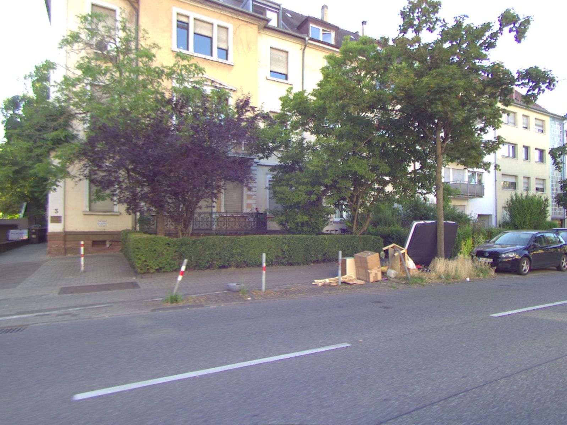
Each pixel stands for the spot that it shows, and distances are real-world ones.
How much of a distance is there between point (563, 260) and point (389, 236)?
655 cm

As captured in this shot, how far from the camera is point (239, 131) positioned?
9.18m

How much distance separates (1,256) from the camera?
14306mm

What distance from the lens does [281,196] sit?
41.1ft

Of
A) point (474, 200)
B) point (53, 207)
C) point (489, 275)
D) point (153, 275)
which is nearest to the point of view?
point (153, 275)

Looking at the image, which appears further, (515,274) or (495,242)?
(495,242)

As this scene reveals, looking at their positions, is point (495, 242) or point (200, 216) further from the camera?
point (200, 216)

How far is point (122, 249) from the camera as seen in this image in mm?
13653

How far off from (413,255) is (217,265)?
21.2 ft

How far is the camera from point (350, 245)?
1333 cm

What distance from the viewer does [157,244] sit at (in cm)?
1001

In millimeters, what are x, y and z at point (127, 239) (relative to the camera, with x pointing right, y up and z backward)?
(-4743, -792, -10699)

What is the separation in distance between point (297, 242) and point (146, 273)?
16.2 ft

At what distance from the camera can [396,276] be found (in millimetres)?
10197

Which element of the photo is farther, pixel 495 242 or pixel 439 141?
pixel 495 242

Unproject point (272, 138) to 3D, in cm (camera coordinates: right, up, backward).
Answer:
(-44, 285, -1403)

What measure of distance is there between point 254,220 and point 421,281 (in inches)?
367

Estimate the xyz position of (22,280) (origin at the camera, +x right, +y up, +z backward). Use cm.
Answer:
(-672, -170, -916)

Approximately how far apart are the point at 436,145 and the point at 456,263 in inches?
144

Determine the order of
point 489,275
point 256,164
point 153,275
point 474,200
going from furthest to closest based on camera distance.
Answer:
point 474,200 > point 256,164 > point 489,275 > point 153,275

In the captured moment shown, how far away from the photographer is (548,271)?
11.8 meters

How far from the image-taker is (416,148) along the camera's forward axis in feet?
42.8

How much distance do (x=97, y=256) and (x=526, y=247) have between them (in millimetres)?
15886
